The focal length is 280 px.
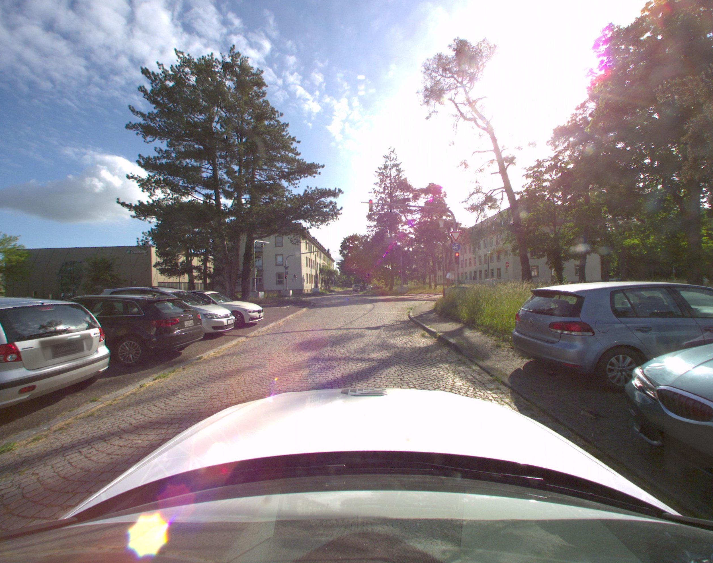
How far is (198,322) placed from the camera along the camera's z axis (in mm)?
6843

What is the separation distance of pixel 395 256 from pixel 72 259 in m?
60.4

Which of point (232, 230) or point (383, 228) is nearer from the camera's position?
point (232, 230)

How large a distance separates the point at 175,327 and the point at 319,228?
1833 cm

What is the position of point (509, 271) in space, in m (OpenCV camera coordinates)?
(29.77, -1.92, 53.56)

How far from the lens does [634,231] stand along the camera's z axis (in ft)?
58.7

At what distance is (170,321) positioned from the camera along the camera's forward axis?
597cm

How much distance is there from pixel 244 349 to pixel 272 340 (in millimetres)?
1174

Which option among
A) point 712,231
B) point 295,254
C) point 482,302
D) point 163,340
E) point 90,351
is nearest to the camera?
point 90,351

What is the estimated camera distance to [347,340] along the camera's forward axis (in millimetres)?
7647

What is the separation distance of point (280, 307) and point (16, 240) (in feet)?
111

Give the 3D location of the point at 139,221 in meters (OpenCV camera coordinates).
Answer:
(-13.93, -3.81, 17.91)

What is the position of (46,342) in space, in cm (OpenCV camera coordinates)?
(-399, 78, 360)

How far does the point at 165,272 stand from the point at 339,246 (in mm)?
31901

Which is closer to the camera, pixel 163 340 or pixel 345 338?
pixel 163 340

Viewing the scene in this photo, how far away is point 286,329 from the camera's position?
33.7 feet

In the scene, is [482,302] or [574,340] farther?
[482,302]

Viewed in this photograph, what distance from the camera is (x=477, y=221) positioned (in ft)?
77.7

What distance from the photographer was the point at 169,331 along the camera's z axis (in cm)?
588

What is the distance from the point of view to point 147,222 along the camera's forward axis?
17954 millimetres

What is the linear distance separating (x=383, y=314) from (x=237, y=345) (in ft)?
26.8

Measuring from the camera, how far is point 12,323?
11.3 feet

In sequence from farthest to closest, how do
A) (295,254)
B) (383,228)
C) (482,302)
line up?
(295,254) > (383,228) > (482,302)
